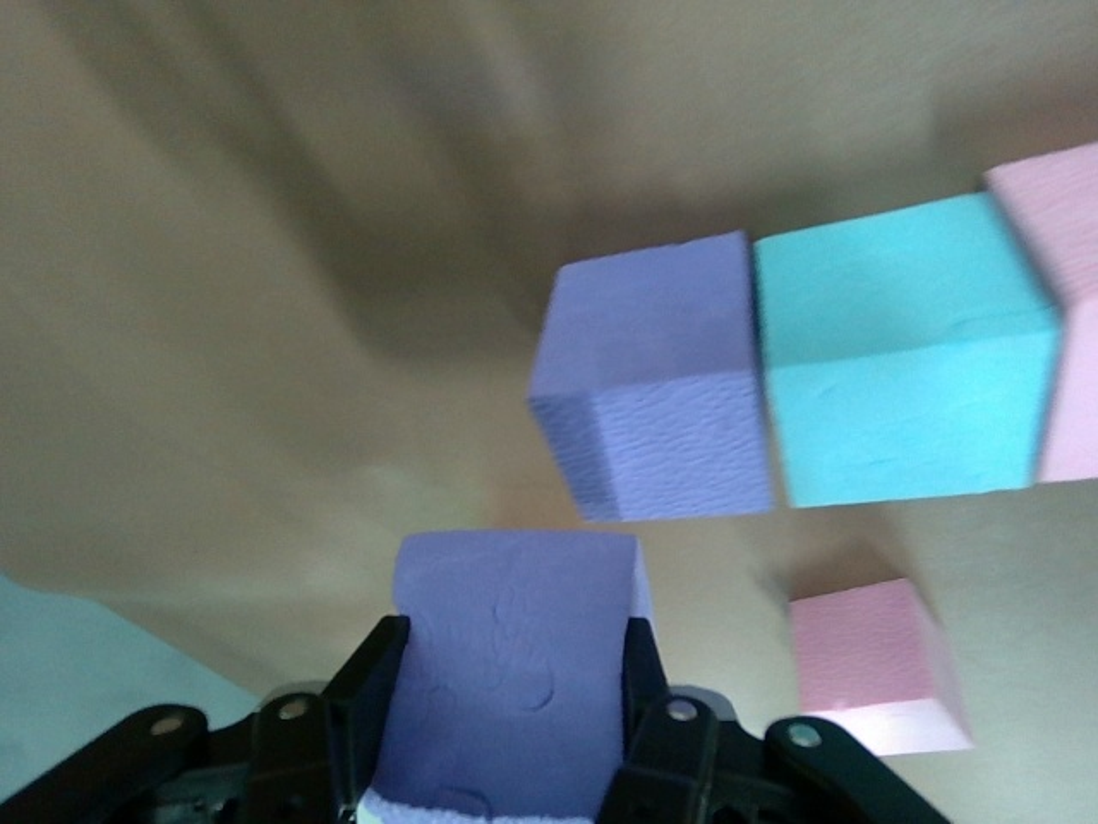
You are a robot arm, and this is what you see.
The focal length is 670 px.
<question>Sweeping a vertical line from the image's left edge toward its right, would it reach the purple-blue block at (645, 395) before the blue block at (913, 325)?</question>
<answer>yes</answer>
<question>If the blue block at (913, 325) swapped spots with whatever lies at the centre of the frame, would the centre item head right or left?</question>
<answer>right</answer>
